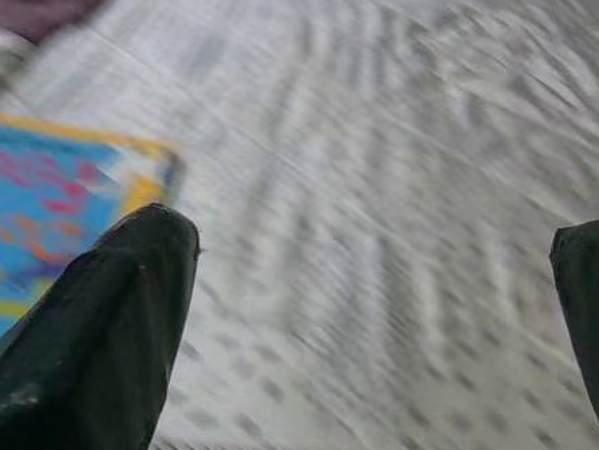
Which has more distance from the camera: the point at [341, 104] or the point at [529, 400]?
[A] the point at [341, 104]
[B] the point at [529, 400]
A

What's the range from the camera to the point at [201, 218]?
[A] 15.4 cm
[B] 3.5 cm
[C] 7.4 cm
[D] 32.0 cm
D

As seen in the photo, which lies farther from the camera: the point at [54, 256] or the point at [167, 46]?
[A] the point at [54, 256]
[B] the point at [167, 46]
B

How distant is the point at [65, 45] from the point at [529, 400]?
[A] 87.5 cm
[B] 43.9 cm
B

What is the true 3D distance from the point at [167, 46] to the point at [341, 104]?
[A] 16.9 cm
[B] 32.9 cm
A

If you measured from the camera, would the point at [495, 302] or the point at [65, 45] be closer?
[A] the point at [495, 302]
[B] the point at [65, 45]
A

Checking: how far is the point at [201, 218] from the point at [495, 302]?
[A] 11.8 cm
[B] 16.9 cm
B

